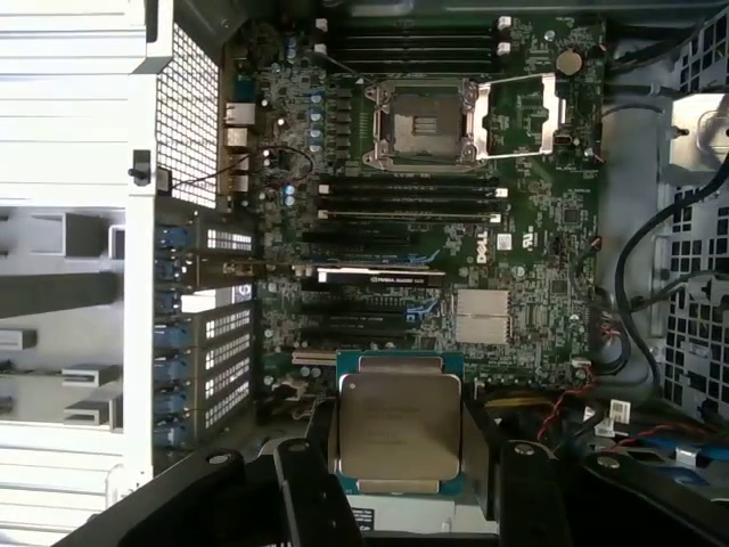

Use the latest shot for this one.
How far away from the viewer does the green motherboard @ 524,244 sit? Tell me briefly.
Estimated at 0.375 meters.
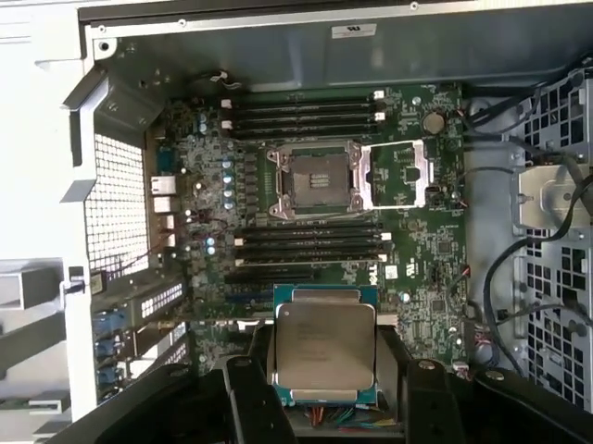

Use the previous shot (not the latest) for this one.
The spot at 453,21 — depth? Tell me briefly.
Somewhere near 0.371 meters.
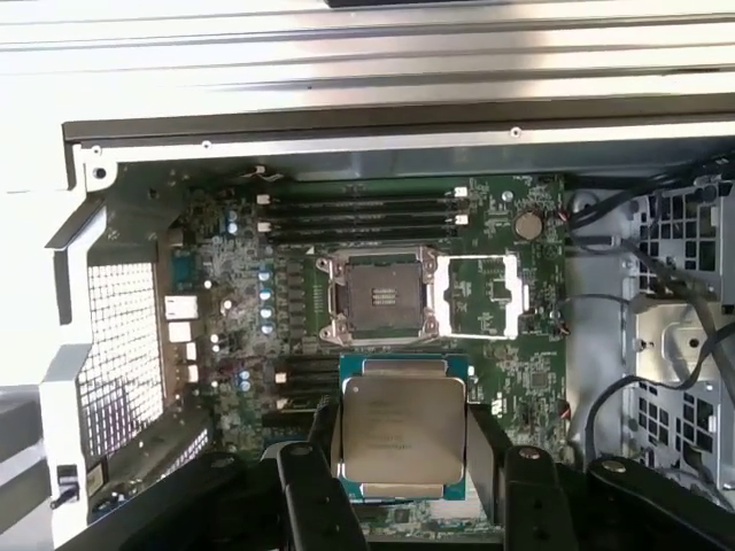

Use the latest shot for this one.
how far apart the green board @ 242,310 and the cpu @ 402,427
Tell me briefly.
Straight line: 0.229 meters.
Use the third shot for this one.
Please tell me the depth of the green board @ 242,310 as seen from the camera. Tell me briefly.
Looks like 0.358 meters.
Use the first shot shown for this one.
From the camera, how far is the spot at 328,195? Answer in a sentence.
The spot at 328,195 sits about 0.375 meters away.
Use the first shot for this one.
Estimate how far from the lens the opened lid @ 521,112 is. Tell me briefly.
0.371 meters.
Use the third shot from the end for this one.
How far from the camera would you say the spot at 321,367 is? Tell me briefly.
0.385 meters, roughly.
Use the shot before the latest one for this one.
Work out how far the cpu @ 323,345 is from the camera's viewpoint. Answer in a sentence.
The depth is 0.160 meters.
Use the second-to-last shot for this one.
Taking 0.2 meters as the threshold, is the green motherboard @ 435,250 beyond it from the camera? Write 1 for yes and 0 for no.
1
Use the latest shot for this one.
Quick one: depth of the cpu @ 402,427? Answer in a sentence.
The depth is 0.161 meters.
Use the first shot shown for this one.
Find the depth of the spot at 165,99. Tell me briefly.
0.269 meters from the camera.
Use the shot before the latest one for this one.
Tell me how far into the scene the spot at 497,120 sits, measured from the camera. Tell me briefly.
0.376 meters from the camera.
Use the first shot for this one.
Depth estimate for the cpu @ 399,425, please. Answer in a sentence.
Its depth is about 0.159 meters.
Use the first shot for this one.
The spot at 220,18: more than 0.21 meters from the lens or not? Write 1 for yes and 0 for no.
1
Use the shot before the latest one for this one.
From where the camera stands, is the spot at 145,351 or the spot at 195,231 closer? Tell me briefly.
The spot at 145,351, it seems.
